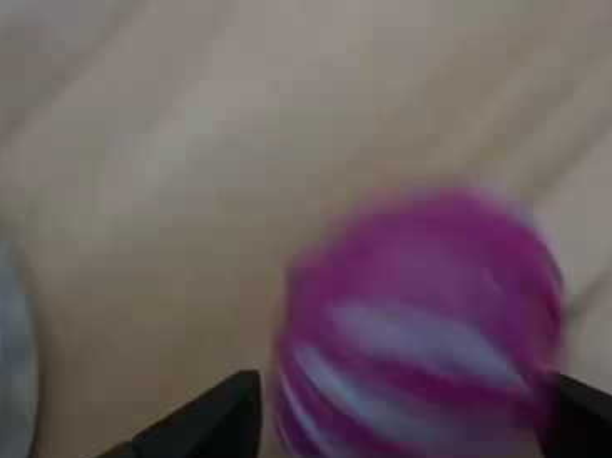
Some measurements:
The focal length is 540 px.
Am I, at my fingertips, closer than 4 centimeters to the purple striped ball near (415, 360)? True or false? True
